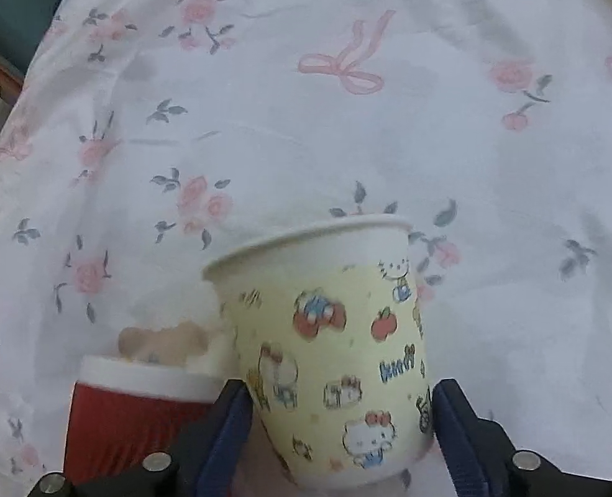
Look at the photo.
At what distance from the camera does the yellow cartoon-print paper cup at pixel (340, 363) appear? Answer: 9.3 cm
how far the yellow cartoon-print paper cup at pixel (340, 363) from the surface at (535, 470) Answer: 5.5 cm
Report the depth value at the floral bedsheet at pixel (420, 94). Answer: 16.3 cm
